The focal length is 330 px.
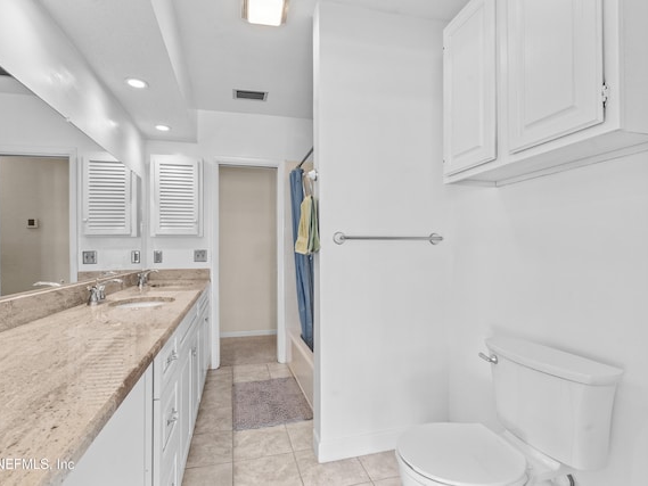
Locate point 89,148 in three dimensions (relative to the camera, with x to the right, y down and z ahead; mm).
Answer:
(-1284, -517, 1788)

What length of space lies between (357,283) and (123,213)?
1.74m

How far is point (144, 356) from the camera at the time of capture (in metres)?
0.96

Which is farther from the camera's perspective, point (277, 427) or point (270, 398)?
point (270, 398)

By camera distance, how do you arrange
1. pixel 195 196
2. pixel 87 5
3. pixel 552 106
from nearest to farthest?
pixel 552 106 < pixel 87 5 < pixel 195 196

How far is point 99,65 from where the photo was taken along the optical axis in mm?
1792

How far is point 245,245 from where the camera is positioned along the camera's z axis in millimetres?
4249

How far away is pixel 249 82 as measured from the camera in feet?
8.61

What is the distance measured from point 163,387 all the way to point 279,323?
2112mm

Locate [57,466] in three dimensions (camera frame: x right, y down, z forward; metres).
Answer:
(-0.40, 0.33, 0.48)

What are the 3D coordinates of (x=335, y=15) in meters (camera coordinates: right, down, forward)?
(0.06, -1.23, 1.80)

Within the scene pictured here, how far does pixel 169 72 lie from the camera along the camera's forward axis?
73.8 inches

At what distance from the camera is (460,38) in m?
1.52

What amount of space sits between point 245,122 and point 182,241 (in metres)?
1.28

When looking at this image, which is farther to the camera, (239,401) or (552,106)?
(239,401)

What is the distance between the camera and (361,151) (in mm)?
1841

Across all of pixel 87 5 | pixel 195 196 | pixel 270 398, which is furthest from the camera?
pixel 195 196

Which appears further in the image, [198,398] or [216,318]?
[216,318]

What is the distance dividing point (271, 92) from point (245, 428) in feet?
8.31

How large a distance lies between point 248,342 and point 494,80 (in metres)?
3.59

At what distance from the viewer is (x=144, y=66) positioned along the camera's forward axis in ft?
5.92

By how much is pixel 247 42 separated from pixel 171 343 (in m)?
1.88

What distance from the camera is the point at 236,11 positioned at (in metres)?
1.86
